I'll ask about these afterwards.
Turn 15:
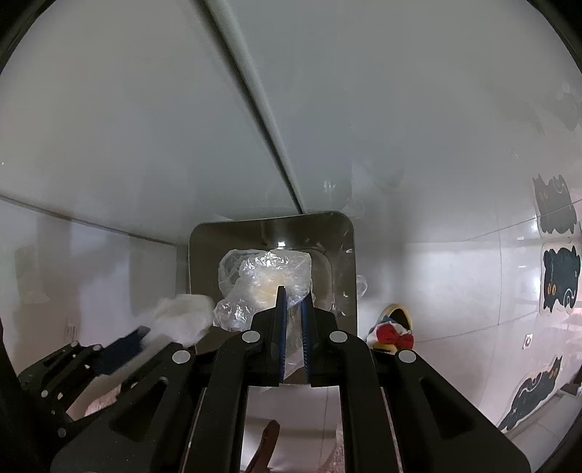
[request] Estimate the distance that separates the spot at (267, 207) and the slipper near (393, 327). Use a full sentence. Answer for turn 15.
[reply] Going straight from the spot at (267, 207) to the slipper near (393, 327) covers 44.2 centimetres.
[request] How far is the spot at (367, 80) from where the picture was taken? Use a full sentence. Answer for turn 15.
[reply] The estimated depth of the spot at (367, 80) from the camera is 5.2 centimetres.
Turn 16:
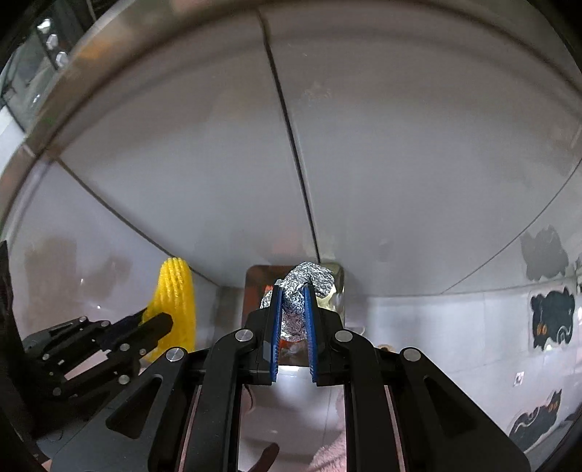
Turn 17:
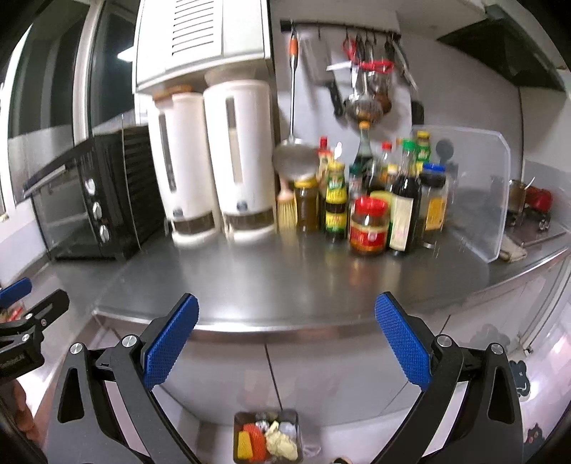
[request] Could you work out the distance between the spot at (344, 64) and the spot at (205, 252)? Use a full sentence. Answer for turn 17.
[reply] Going straight from the spot at (344, 64) to the spot at (205, 252) covers 64.6 centimetres.
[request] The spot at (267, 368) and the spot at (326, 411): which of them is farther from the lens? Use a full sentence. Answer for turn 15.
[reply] Looking at the spot at (267, 368) and the spot at (326, 411), the one further back is the spot at (326, 411).
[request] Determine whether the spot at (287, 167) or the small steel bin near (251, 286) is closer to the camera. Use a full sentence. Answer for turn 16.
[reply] Between the spot at (287, 167) and the small steel bin near (251, 286), the one closer to the camera is the spot at (287, 167).
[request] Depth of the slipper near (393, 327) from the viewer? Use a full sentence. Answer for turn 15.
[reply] The camera sees the slipper near (393, 327) at a depth of 46.0 centimetres.
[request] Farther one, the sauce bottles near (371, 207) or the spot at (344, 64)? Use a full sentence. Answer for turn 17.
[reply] From the camera's viewpoint, the farther of the sauce bottles near (371, 207) and the spot at (344, 64) is the spot at (344, 64).
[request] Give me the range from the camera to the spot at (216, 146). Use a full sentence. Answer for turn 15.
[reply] The distance between the lens and the spot at (216, 146) is 9.5 centimetres.
